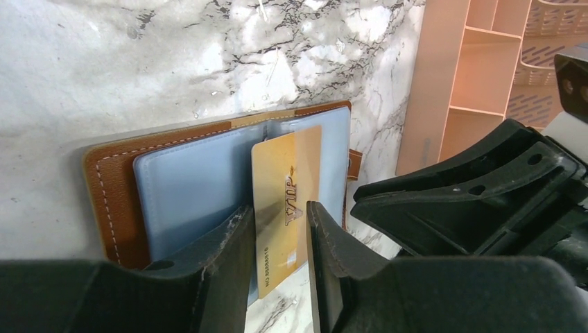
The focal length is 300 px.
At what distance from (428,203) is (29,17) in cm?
20.4

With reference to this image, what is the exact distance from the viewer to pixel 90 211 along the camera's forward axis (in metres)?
0.10

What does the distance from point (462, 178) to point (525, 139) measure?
0.04m

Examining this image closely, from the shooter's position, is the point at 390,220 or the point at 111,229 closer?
the point at 111,229

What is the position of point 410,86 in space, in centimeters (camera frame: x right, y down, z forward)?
(12.4, -9.1, 32.6)

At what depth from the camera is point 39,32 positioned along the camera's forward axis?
0.259 ft

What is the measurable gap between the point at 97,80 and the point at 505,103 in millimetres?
372

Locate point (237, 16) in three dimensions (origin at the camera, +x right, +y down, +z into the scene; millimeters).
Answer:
(-26, -66, 129)

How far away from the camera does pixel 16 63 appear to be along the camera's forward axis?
0.08m

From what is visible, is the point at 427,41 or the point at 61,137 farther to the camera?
the point at 427,41

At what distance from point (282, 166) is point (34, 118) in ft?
0.30

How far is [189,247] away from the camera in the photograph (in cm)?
8.8

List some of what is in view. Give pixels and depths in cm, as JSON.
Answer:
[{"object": "gold card", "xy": [286, 186], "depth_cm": 15.2}, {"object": "blue-grey sleeves", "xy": [186, 186], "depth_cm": 11.5}]

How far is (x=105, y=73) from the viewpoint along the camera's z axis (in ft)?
0.30

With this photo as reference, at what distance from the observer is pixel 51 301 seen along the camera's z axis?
3.1cm

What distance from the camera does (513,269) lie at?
1.32 inches

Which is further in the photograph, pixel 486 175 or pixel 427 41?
pixel 427 41

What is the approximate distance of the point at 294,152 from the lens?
0.15m
